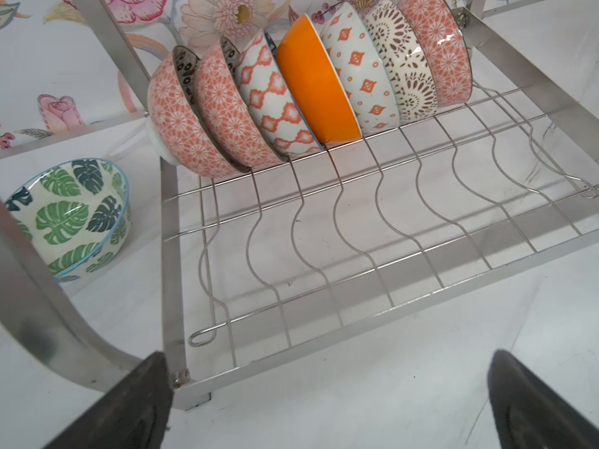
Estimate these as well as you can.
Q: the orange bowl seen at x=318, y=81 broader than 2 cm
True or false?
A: True.
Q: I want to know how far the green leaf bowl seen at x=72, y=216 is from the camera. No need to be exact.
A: 33 cm.
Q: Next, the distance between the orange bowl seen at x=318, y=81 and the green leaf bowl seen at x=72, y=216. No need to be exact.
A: 29 cm.
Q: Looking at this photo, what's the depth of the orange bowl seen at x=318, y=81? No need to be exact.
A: 25 cm.
